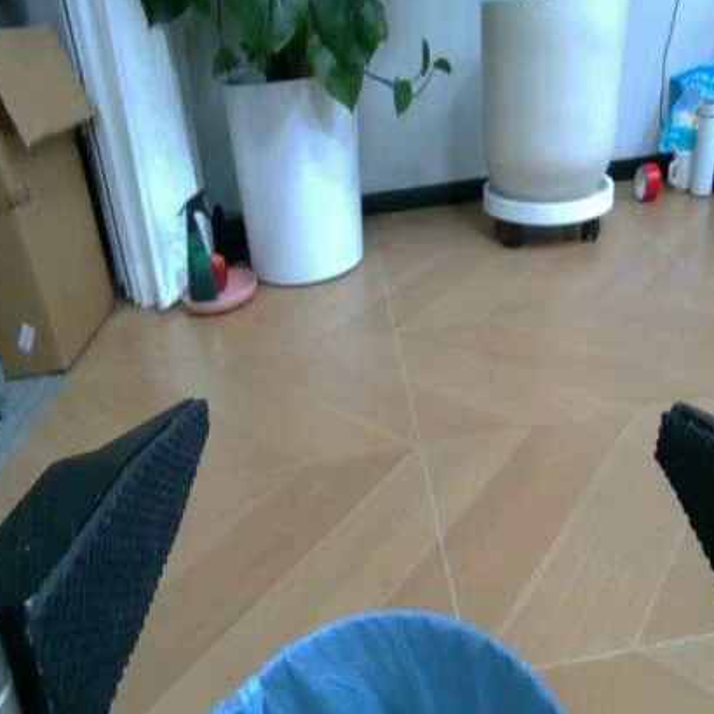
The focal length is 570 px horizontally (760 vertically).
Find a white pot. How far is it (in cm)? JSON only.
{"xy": [293, 136], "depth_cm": 146.4}
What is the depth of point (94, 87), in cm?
138.9
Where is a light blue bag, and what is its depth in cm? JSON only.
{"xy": [394, 699], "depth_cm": 43.2}
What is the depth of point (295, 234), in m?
1.566
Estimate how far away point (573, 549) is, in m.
0.796
